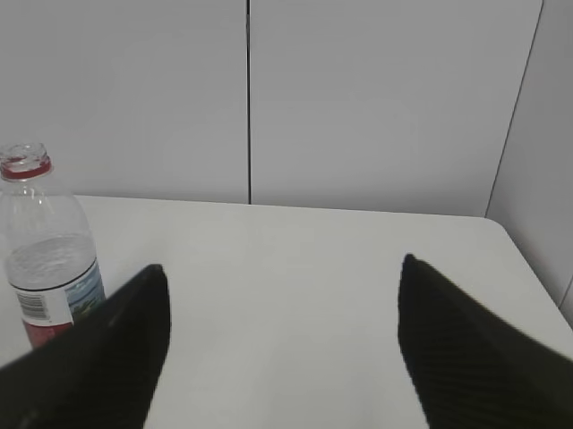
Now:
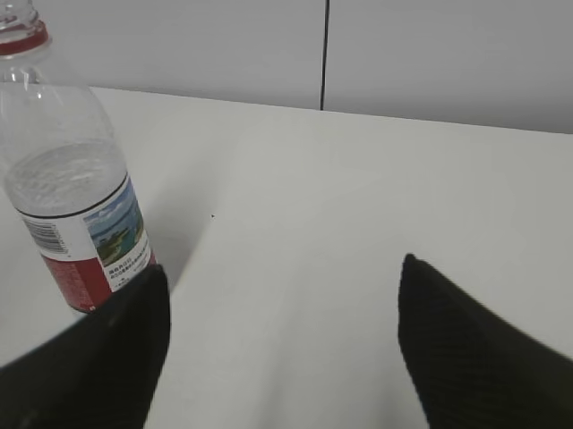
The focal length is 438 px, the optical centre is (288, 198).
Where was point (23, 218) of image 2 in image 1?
[17, 292]
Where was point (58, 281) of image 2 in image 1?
[36, 346]
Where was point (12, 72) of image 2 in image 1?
[25, 189]
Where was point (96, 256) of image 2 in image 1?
[70, 320]
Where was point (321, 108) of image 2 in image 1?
[250, 202]
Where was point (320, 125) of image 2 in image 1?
[248, 216]
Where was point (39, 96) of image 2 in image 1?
[40, 202]
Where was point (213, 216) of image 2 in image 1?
hidden
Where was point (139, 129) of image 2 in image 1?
[92, 226]
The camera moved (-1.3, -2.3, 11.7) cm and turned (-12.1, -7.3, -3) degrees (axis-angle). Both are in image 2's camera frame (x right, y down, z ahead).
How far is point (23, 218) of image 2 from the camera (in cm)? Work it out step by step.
In image 1: (17, 292)
Lens distortion: small
Without the rotation = (17, 292) rotated by (12.1, 7.3, 3) degrees = (91, 183)
Disparity in x = 91 − 23 = 68 px
Pixels from centre = 91 − 288 = -197 px
Depth = (focal length × move right − pixels from centre × move ahead) / disparity = (438 × (-1.3) − (-197) × 11.7) / 68 = (-569.4 − (-2304.9)) / 68 = 1735.5 / 68 = 25.5 cm
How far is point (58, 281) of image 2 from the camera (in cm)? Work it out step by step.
In image 1: (36, 346)
Lens distortion: small
Without the rotation = (36, 346) rotated by (12.1, 7.3, 3) degrees = (110, 232)
Disparity in x = 110 − 58 = 52 px
Pixels from centre = 110 − 288 = -178 px
Depth = (focal length × move right − pixels from centre × move ahead) / disparity = (438 × (-1.3) − (-178) × 11.7) / 52 = (-569.4 − (-2082.6)) / 52 = 1513.2 / 52 = 29.1 cm
